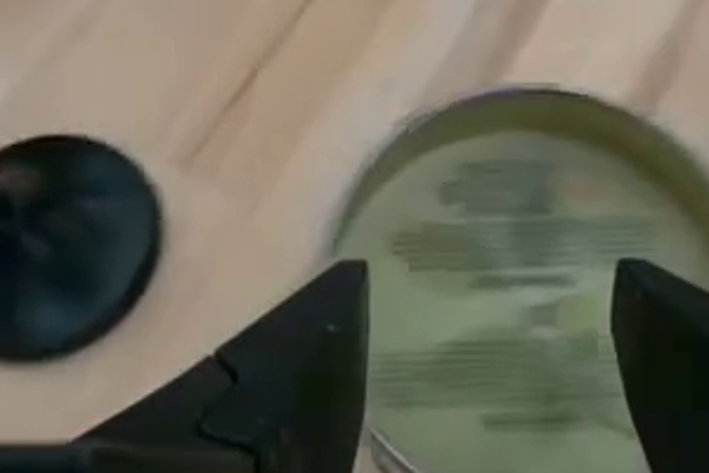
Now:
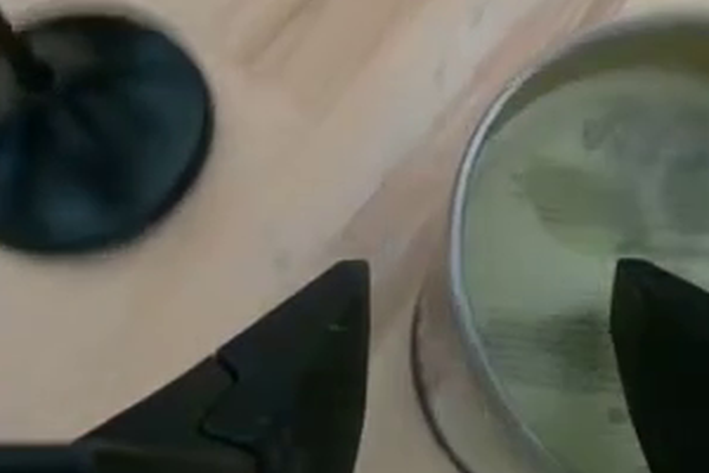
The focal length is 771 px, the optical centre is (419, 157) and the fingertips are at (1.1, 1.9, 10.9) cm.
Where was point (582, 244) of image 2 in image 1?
[446, 287]
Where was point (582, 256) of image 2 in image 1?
[446, 297]
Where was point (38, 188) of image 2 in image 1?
[17, 299]
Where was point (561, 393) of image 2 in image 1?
[441, 413]
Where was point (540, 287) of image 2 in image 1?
[416, 331]
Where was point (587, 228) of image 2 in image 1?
[449, 272]
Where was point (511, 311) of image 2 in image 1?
[390, 351]
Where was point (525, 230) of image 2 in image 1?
[399, 280]
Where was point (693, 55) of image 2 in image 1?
[527, 117]
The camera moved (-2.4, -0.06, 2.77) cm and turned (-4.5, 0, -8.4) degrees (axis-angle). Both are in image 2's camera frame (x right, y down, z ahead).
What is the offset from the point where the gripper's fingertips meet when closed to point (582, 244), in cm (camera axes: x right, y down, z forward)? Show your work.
In image 1: (446, 287)
Lens distortion: small
Corrected for the turn = (446, 287) rotated by (4.5, 0, 8.4) degrees = (431, 228)
Disparity in x = 431 − 582 = -151 px
Pixels from centre = 431 − 419 = 12 px
Depth = (focal length × move right − pixels from centre × move ahead) / disparity = (771 × (-2.4) − 12 × 2.77) / (-151) = (-1850.4 − 33.24) / (-151) = -1883.64 / (-151) = 12.5 cm
Right of the camera = (x − centre x) × depth / focal length = (582 − 419) × 12.5 / 771 = 2.6 cm
Down from the camera = (y − centre y) × depth / focal length = (244 − 157) × 12.5 / 771 = 1.4 cm
From the fingertips = (right, down, depth) − fingertips = (2.6, 1.4, 12.5) − (1.1, 1.9, 10.9) = (1.5, -0.5, 1.6) cm
Between the fingers? no
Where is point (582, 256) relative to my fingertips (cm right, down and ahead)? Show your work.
In image 1: (446, 297)
Lens distortion: small
Corrected for the turn = (446, 297) rotated by (4.5, 0, 8.4) degrees = (430, 238)
Disparity in x = 430 − 582 = -152 px
Pixels from centre = 430 − 419 = 11 px
Depth = (focal length × move right − pixels from centre × move ahead) / disparity = (771 × (-2.4) − 11 × 2.77) / (-152) = (-1850.4 − 30.47) / (-152) = -1880.87 / (-152) = 12.4 cm
Right of the camera = (x − centre x) × depth / focal length = (582 − 419) × 12.4 / 771 = 2.6 cm
Down from the camera = (y − centre y) × depth / focal length = (256 − 157) × 12.4 / 771 = 1.6 cm
From the fingertips = (right, down, depth) − fingertips = (2.6, 1.6, 12.4) − (1.1, 1.9, 10.9) = (1.5, -0.3, 1.5) cm
Between the fingers? maybe
